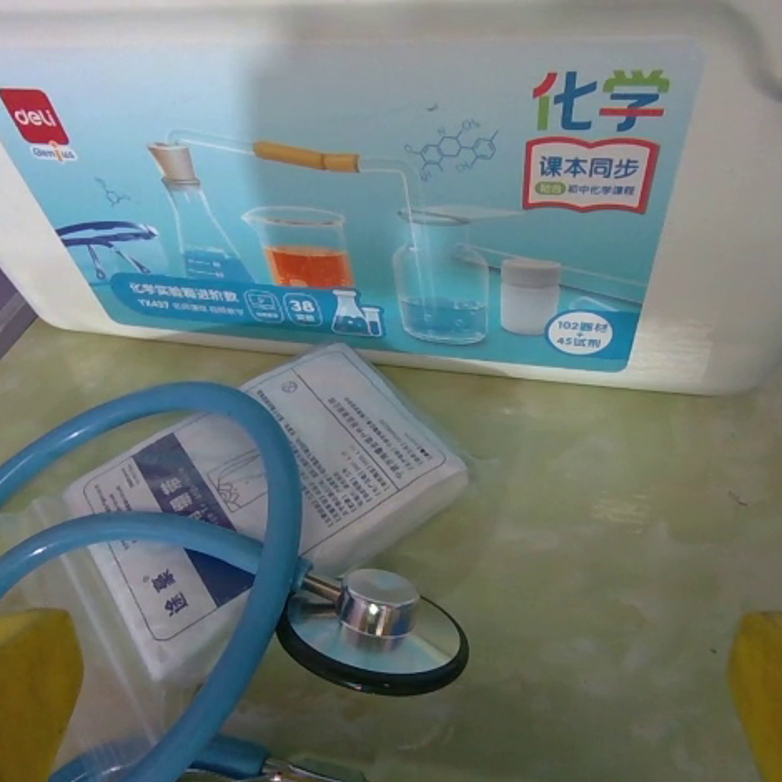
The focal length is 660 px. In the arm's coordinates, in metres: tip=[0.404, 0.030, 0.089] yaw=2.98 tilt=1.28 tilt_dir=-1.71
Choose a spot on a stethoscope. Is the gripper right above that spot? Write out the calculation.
Stethoscope: at (363, 631)
Going straight down, the gripper lands at: (427, 757)
Error right in the picture ≈ -0.013 m
Error up in the picture ≈ 0.019 m
Picture right, in the arm's axes = (cos(yaw), sin(yaw)) = (cos(2.98), sin(2.98)) = (-0.987, 0.161)
Picture up, in the arm's axes = (-sin(yaw), cos(yaw)) = (-0.161, -0.987)
Move = error right × picture right + error up × picture up = -0.013 × (-0.987, 0.161) + 0.019 × (-0.161, -0.987) = (0.010, -0.021) m
New position = tip + move = (0.404, 0.030) + (0.010, -0.021) = (0.414, 0.009) m
Distance to move = √(0.010² + (-0.021)²) = 0.023 m
Lined up (within 0.02 m)? 0.023 ≥ 0.02, so no
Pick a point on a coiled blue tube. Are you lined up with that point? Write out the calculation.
Coiled blue tube: at (158, 769)
Going straight down, the gripper lands at: (427, 757)
Error right in the picture ≈ -0.053 m
Error up in the picture ≈ -0.009 m
Picture right, in the arm's axes = (cos(yaw), sin(yaw)) = (cos(2.98), sin(2.98)) = (-0.987, 0.161)
Picture up, in the arm's axes = (-sin(yaw), cos(yaw)) = (-0.161, -0.987)
Move = error right × picture right + error up × picture up = -0.053 × (-0.987, 0.161) + (-0.009) × (-0.161, -0.987) = (0.054, 0.000) m
New position = tip + move = (0.404, 0.030) + (0.054, 0.000) = (0.458, 0.030) m
Distance to move = √(0.054² + 0.000²) = 0.054 m
Lined up (within 0.02 m)? 0.054 ≥ 0.02, so no
